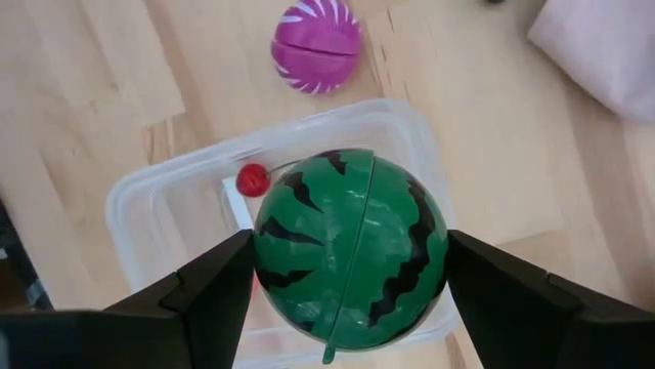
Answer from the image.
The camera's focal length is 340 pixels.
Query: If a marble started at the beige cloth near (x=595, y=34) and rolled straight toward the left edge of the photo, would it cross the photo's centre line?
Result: yes
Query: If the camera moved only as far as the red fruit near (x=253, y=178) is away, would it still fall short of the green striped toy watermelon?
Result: no
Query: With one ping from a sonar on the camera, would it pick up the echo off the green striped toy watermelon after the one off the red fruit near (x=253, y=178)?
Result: no
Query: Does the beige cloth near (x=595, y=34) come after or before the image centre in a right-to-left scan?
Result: before
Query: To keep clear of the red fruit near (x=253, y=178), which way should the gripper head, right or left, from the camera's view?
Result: right
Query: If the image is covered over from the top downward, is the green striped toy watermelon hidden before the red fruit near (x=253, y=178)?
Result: no
